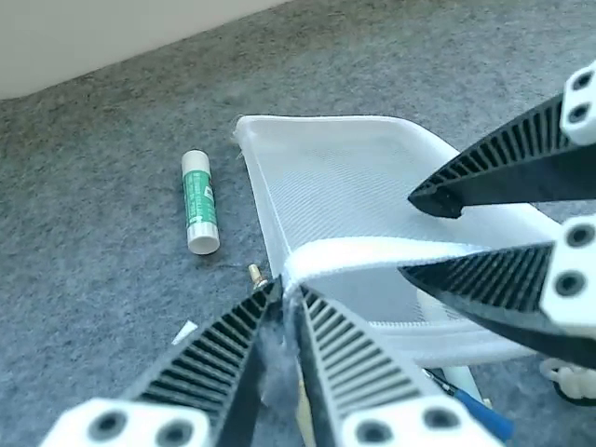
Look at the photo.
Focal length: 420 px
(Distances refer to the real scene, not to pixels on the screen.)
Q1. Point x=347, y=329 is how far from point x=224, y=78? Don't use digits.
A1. thirty-four centimetres

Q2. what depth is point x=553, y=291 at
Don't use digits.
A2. ten centimetres

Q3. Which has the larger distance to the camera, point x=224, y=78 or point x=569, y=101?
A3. point x=224, y=78

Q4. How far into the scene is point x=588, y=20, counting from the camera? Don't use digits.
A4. thirty-eight centimetres

